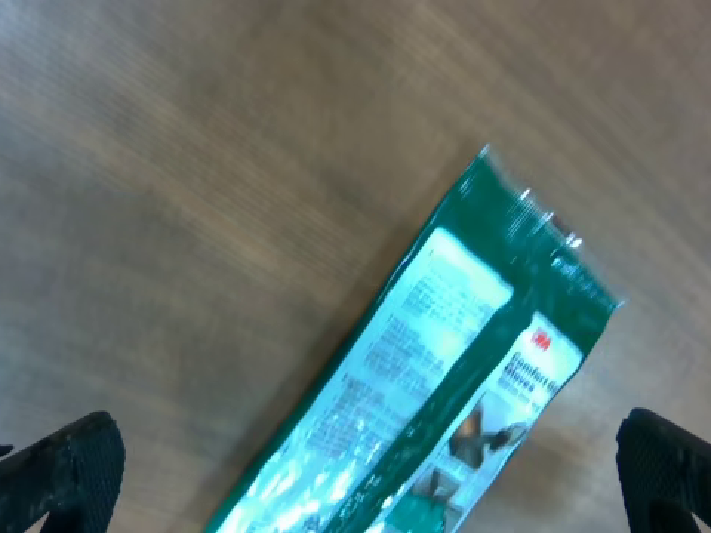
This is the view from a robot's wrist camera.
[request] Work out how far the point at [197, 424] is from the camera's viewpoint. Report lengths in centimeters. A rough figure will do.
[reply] 22 cm.
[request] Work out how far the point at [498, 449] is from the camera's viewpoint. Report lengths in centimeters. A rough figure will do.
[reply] 26 cm.
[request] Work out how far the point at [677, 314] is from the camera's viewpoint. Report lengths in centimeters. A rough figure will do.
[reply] 30 cm.
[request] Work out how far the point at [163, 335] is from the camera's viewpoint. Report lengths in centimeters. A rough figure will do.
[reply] 20 cm.
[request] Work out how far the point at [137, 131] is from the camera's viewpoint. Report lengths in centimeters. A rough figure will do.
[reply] 18 cm.
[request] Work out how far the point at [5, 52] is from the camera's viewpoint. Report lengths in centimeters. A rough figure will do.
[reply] 17 cm.
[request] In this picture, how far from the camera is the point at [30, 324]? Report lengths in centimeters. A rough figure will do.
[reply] 19 cm.
